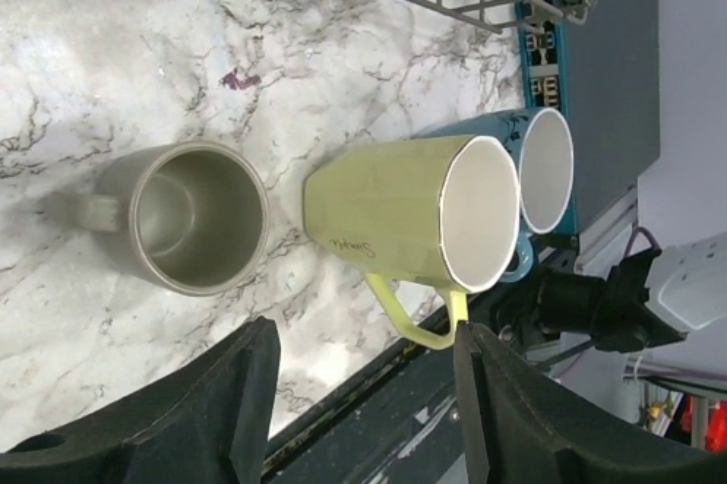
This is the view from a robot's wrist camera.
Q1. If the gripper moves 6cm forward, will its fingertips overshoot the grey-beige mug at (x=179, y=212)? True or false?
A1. False

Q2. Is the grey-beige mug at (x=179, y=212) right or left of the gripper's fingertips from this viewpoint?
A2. Left

